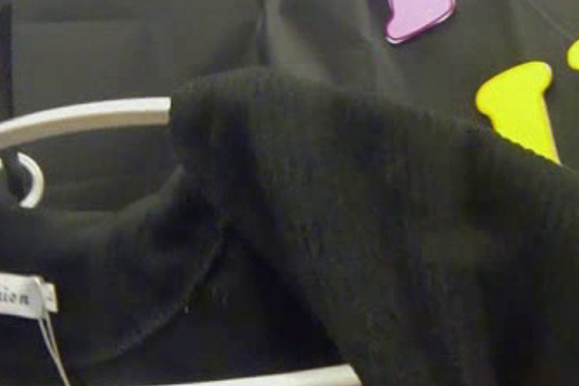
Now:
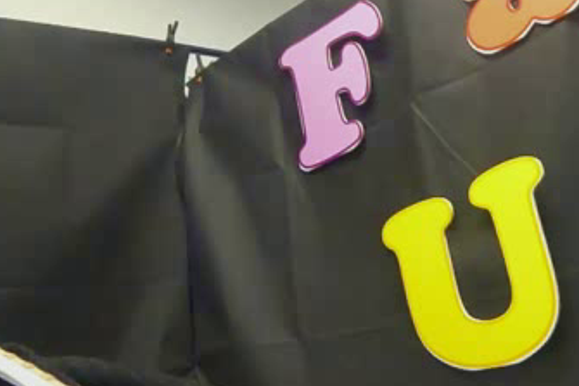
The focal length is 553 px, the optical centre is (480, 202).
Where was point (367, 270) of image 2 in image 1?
[464, 138]
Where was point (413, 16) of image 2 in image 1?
out of view
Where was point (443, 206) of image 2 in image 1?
[541, 70]
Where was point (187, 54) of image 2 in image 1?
out of view
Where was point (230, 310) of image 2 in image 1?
hidden
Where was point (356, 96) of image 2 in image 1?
out of view
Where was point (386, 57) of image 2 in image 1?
out of view
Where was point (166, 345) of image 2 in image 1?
hidden
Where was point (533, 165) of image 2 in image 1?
out of view
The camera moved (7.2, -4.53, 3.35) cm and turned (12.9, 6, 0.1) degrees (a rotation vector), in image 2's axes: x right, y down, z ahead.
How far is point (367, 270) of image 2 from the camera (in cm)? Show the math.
Same point in image 1: (464, 138)
Lens distortion: too large to triangulate
Estimated depth ≈ 102.3 cm
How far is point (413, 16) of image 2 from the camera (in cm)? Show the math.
Same point in image 1: out of view, so can't triangulate
Estimated depth ≈ 103.1 cm
